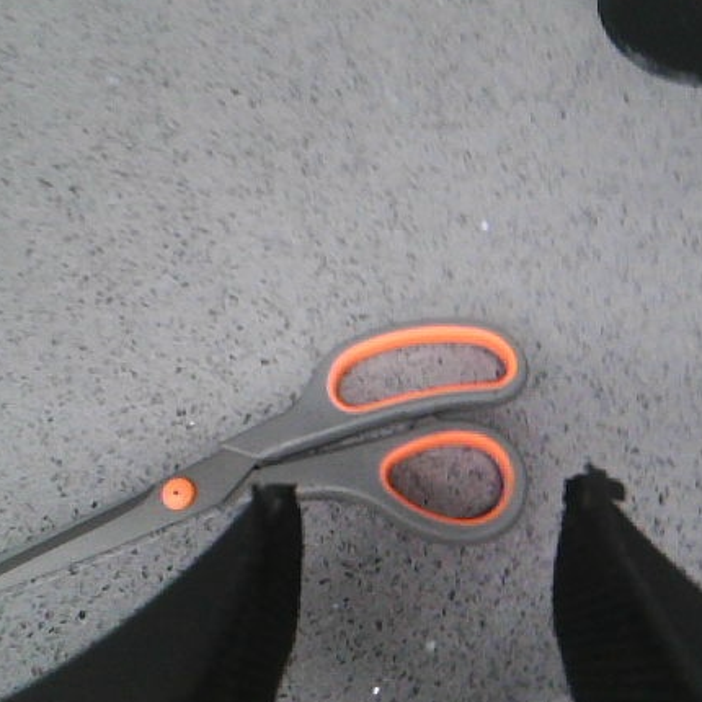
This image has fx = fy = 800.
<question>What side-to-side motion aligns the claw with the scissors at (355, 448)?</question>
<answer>left: 0.024 m</answer>
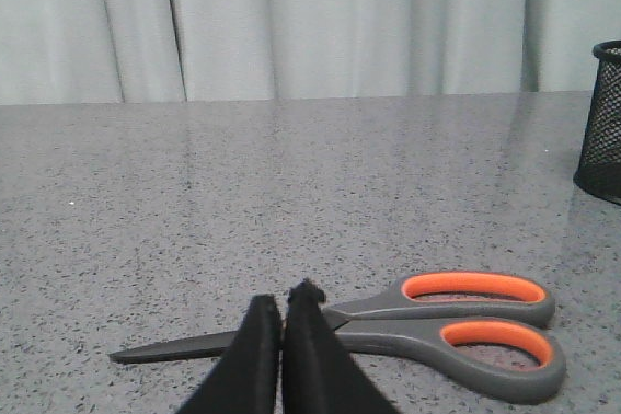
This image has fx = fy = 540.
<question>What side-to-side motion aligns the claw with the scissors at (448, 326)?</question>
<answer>right: 0.074 m</answer>
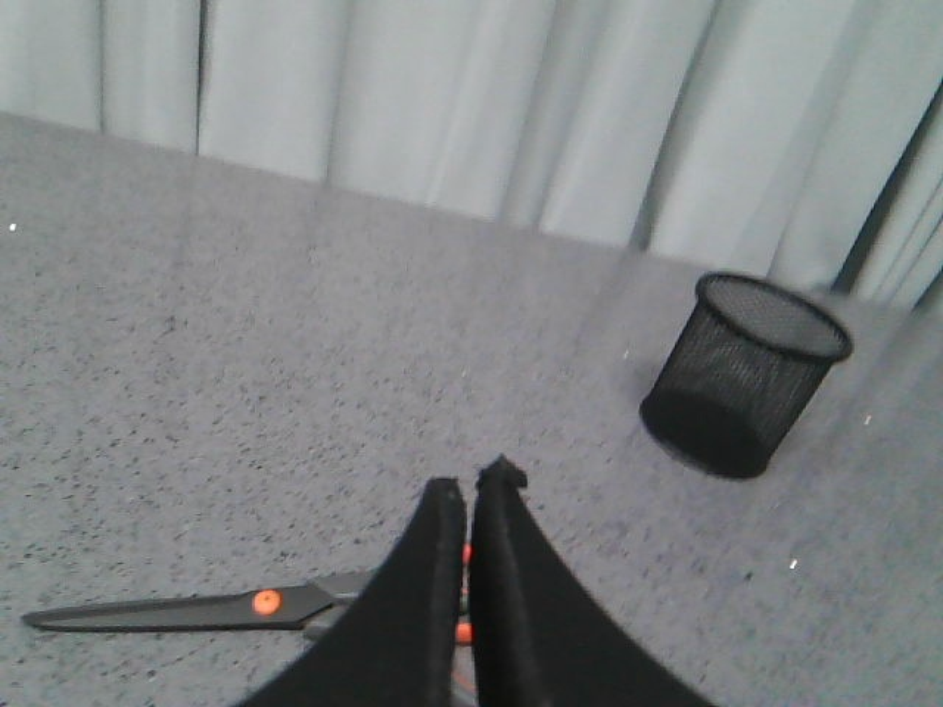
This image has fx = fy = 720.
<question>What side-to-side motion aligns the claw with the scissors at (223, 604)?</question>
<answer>left: 0.090 m</answer>
